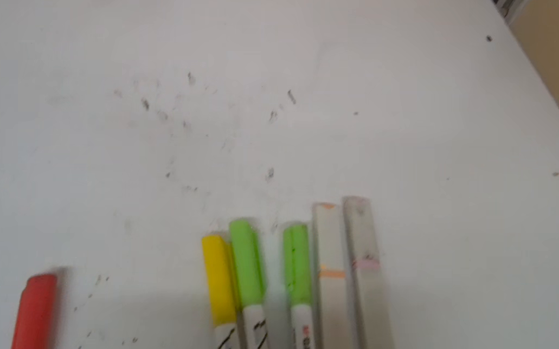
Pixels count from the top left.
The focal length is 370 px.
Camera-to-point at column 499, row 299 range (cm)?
Roughly 19.5 cm.
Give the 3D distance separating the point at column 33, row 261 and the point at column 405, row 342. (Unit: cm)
18.2 cm or so.
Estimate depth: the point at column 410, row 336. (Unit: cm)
Around 17.5 cm.
